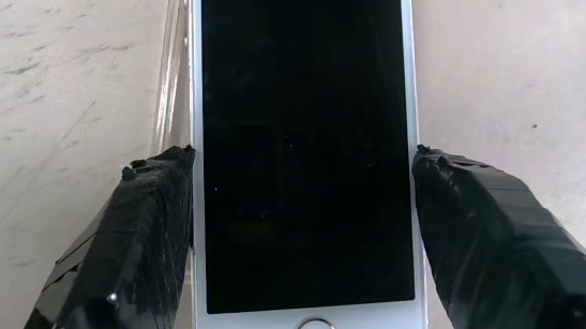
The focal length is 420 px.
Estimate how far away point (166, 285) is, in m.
0.075
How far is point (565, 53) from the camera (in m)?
0.121
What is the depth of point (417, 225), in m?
0.099
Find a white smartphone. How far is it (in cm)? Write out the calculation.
Position in the image: (302, 121)
Endpoints: (191, 132), (417, 127)
Size in the image = √((417 - 191)² + (132 - 127)²) = 226 px
Real size ≈ 5.6 cm
Depth = focal length × real size / size in the image = 420 × 5.6 / 226 = 10.4 cm
